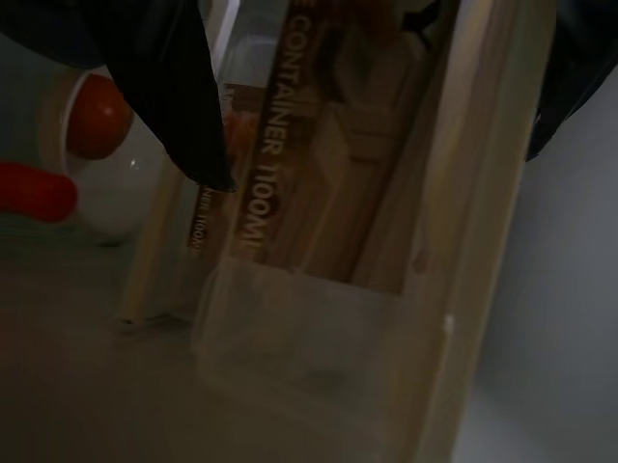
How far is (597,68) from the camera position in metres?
0.073

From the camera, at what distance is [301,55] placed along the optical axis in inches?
3.23

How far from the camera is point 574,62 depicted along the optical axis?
0.239ft

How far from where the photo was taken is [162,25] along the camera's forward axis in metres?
0.063

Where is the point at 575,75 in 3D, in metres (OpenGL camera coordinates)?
(0.051, 0.029, -0.074)

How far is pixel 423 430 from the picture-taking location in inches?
3.07

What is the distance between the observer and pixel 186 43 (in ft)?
0.215

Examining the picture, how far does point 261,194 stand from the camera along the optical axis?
9.0 centimetres

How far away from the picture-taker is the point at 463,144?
3.05 inches

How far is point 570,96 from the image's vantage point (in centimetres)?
7.8
